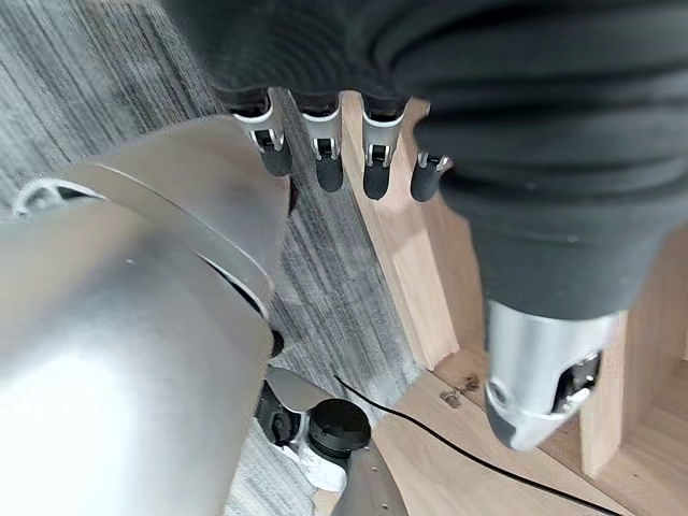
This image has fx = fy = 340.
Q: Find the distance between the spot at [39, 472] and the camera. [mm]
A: Roughly 84mm from the viewpoint.
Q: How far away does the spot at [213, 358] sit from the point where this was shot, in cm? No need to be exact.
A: The depth is 12cm.
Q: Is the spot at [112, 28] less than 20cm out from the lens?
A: No.
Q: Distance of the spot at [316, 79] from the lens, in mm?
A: The spot at [316, 79] sits about 70mm away.
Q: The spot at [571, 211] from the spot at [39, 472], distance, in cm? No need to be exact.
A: Straight line: 13cm.
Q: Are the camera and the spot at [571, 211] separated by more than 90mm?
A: No.
